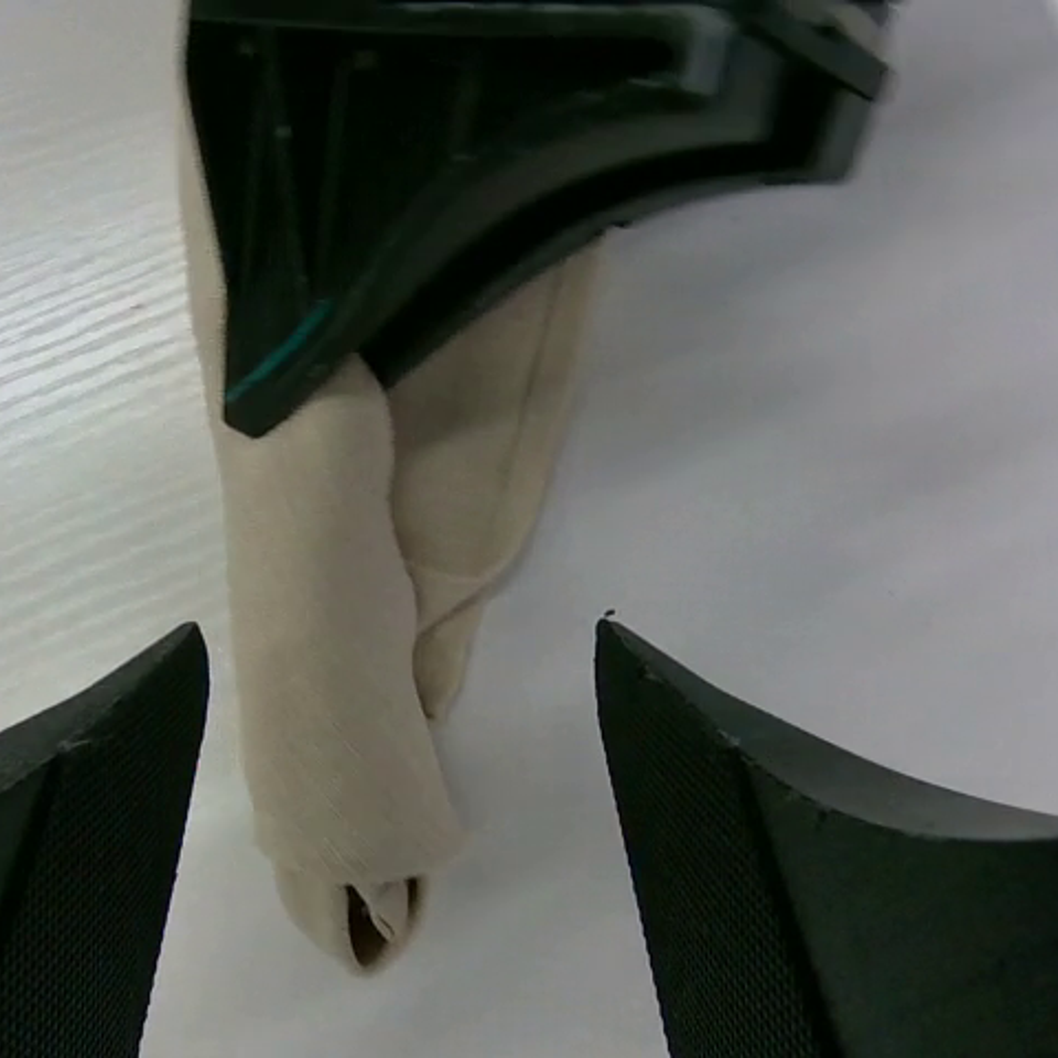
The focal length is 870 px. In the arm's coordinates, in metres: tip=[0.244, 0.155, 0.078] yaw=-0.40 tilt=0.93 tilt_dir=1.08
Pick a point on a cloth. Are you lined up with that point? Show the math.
Cloth: pixel (380, 512)
Where the gripper would land if it went straight down: (379, 639)
Error right in the picture ≈ 0.001 m
Error up in the picture ≈ 0.026 m
Picture right, in the arm's axes = (cos(yaw), sin(yaw)) = (cos(-0.40), sin(-0.40)) = (0.921, -0.389)
Picture up, in the arm's axes = (-sin(yaw), cos(yaw)) = (0.389, 0.921)
Move = error right × picture right + error up × picture up = 0.001 × (0.921, -0.389) + 0.026 × (0.389, 0.921) = (0.011, 0.024) m
Target = tip + move = (0.244, 0.155) + (0.011, 0.024) = (0.255, 0.179) m
Length of the move = √(0.011² + 0.024²) = 0.026 m
Lined up (within 0.02 m)? 0.026 ≥ 0.02, so no
